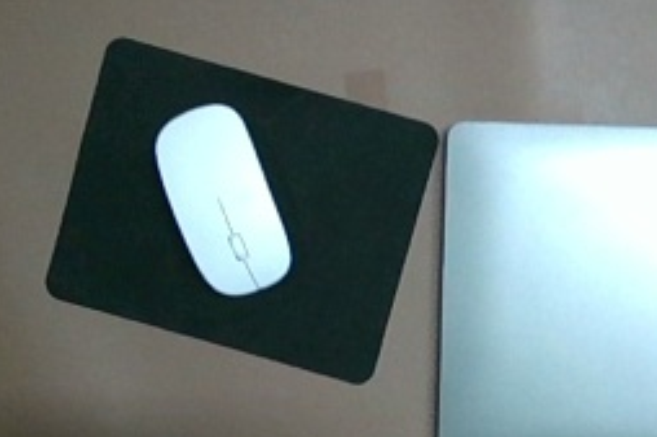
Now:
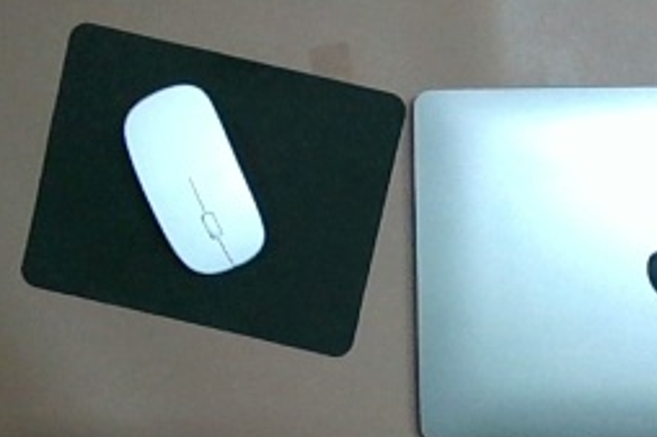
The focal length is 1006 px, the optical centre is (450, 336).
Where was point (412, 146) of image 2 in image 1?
[444, 176]
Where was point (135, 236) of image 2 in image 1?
[161, 254]
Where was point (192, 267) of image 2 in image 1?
[217, 288]
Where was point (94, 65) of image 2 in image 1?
[128, 81]
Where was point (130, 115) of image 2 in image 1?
[162, 132]
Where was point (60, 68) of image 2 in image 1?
[94, 82]
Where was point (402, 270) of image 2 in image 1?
[427, 301]
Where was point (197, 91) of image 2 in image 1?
[231, 112]
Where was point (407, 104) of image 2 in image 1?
[441, 134]
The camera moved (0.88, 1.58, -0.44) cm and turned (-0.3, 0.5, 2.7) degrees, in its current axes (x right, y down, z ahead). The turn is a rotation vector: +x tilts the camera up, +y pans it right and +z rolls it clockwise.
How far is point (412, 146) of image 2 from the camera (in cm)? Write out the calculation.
Match in image 1: (444, 176)
Lens distortion: small
With the camera's turn undone = (444, 176) rotated by (0.3, -0.5, -2.7) degrees = (428, 171)
Parallax in y = 171 − 146 = 25 px
Pixels from centre = 171 − 336 = -165 px
Depth = (focal length × move down − pixels from centre × move ahead) / parallax = (1006 × 1.58 − (-165) × (-0.44)) / 25 = (1589.48 − 72.6) / 25 = 1516.88 / 25 = 60.7 cm
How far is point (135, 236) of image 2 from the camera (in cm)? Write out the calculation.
Match in image 1: (161, 254)
Lens distortion: small
With the camera's turn undone = (161, 254) rotated by (0.3, -0.5, -2.7) degrees = (148, 262)
Parallax in y = 262 − 236 = 26 px
Pixels from centre = 262 − 336 = -74 px
Depth = (focal length × move down − pixels from centre × move ahead) / parallax = (1006 × 1.58 − (-74) × (-0.44)) / 26 = (1589.48 − 32.56) / 26 = 1556.92 / 26 = 59.9 cm
